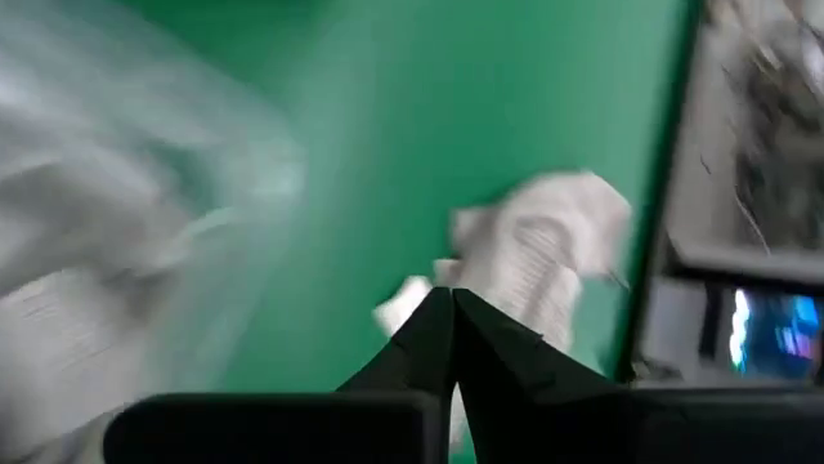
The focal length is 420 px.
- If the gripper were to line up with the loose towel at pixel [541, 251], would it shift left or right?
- right
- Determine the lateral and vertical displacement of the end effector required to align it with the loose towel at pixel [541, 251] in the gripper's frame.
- right 10.0 cm, down 9.1 cm
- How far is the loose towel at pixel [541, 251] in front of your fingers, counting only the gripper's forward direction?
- about 25.0 cm
